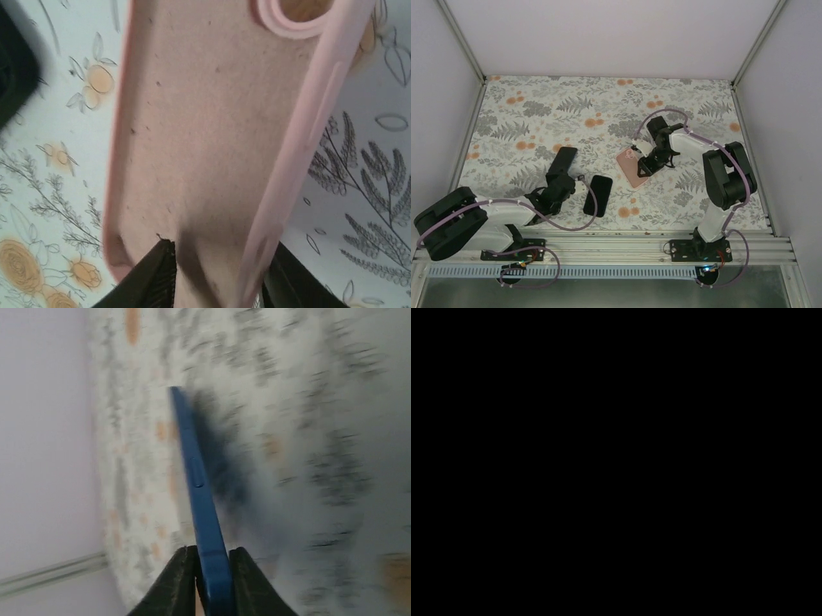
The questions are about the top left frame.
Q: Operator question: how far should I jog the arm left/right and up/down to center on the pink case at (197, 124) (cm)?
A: left: 0.8 centimeters / up: 3.9 centimeters
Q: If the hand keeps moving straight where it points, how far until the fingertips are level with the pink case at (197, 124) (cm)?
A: 1.9 centimeters
